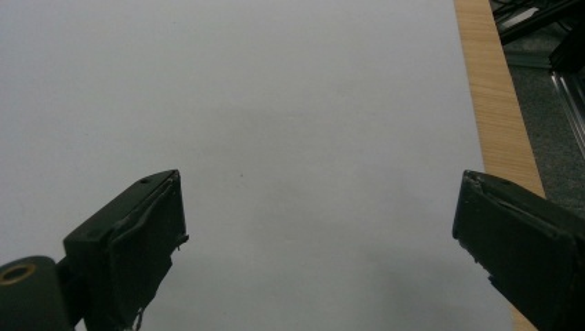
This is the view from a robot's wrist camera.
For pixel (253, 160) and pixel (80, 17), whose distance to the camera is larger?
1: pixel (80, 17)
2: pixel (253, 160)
1

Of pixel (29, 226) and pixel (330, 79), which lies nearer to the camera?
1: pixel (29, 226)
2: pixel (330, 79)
1

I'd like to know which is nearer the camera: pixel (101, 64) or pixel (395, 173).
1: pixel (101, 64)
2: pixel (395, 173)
2

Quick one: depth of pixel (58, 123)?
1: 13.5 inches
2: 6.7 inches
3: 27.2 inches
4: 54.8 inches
2

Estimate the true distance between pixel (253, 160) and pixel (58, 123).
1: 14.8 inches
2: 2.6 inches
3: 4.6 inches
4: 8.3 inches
3

